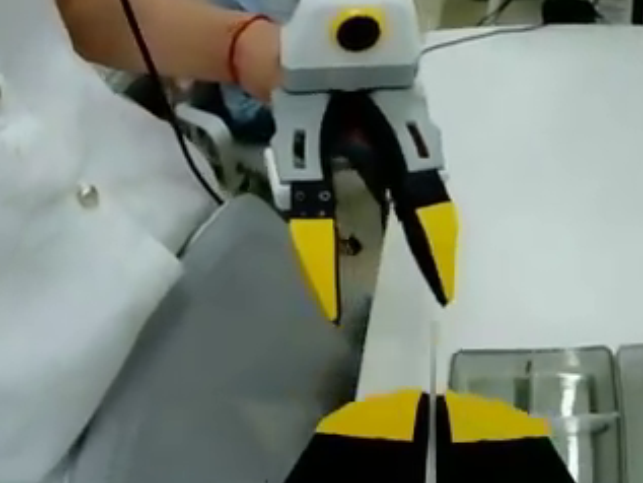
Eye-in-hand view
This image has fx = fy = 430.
Q: Hey, which is nearer the camera, the surface at column 625, row 193 or the surface at column 76, row 141? Return JSON.
A: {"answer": "surface at column 76, row 141"}
Q: 400 millimeters — is the surface at column 410, row 159 closer than that to the camera? Return JSON.
A: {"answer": true}
Q: Which has the larger distance to the camera, the surface at column 528, row 118 or the surface at column 169, row 481? Return JSON.
A: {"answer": "surface at column 528, row 118"}
